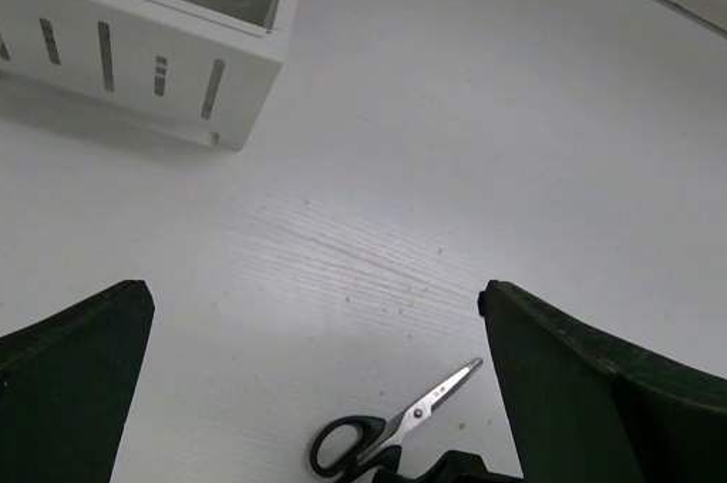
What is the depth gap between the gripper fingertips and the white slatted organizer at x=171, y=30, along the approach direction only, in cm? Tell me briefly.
That'd be 17.7 cm.
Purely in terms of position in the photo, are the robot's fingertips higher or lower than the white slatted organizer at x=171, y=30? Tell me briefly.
The robot's fingertips are lower in the photo.
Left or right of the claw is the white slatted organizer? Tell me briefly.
I'm going with left.
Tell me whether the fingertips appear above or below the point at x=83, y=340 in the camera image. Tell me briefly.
In the camera image, the fingertips are above the point at x=83, y=340.
